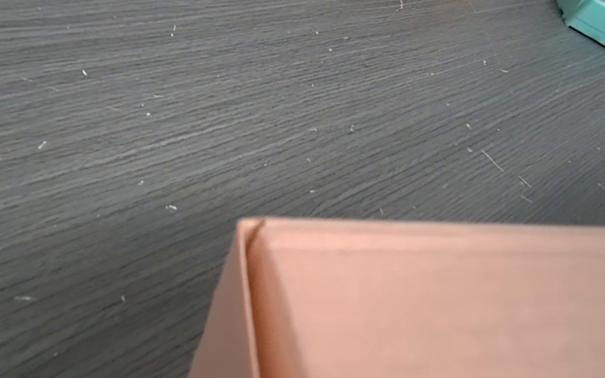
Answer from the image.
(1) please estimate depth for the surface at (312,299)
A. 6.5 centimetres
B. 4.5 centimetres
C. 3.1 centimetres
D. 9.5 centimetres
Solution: A
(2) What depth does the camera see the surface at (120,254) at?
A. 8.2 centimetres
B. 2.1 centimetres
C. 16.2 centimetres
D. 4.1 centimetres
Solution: C
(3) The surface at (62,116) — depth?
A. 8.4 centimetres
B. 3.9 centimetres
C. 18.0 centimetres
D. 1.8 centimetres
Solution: C
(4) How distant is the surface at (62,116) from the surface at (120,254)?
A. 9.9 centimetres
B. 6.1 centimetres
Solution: B
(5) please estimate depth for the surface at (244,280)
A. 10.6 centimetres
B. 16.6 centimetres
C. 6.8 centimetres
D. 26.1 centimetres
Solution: C
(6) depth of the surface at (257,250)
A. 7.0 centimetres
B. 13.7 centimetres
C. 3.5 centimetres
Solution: A
